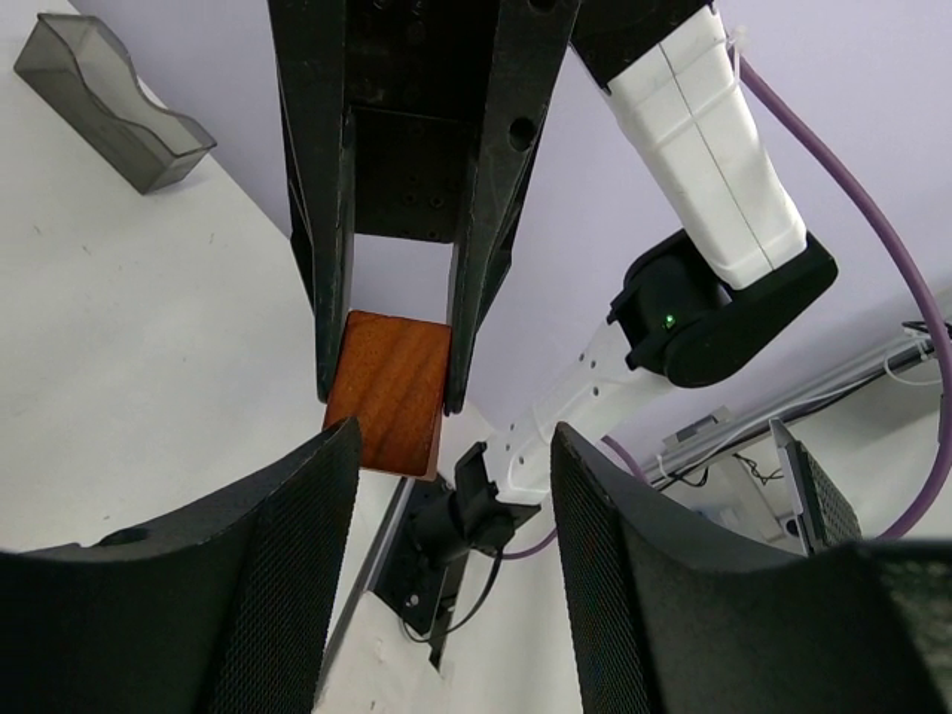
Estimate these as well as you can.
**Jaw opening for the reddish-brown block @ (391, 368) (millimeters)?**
approx. 30 mm

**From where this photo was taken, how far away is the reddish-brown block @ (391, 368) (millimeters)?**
approx. 157 mm

